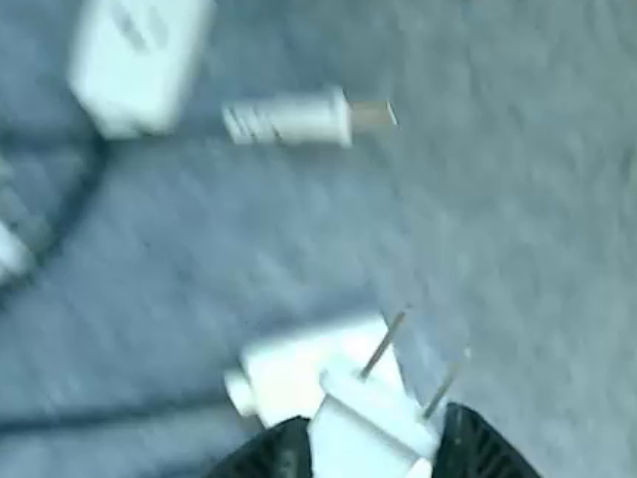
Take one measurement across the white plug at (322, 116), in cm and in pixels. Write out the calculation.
Real size ≈ 5.6 cm
Opposite edges: (223, 115), (395, 117)
Size in pixels = √((395 − 223)² + (117 − 115)²) = 172 px
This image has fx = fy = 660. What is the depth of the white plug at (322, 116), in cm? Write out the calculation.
Depth = focal length × real size ÷ size in pixels = 660 × 5.6 ÷ 172 = 21.5 cm
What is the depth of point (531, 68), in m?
0.230
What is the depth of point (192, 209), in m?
0.221
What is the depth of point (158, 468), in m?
0.233
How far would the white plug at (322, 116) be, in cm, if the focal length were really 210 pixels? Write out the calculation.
Depth = focal length × real size ÷ size in pixels = 210 × 5.6 ÷ 172 = 6.8 cm
